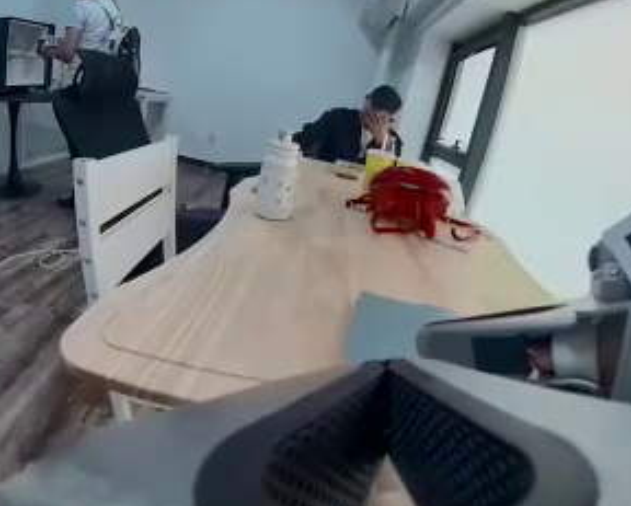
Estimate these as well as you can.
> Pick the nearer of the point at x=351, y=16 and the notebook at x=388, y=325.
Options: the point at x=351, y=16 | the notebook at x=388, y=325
the notebook at x=388, y=325
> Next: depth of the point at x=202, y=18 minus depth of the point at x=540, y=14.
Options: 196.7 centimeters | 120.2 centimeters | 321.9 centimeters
196.7 centimeters
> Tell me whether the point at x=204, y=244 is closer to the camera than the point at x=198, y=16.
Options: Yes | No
Yes
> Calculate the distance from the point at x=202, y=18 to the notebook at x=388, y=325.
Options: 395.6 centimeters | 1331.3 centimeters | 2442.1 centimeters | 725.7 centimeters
395.6 centimeters
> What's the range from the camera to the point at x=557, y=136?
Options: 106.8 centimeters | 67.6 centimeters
106.8 centimeters
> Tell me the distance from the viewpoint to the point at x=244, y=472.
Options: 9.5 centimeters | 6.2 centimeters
6.2 centimeters
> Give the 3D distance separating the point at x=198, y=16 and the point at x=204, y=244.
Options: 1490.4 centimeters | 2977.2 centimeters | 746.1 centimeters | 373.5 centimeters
373.5 centimeters
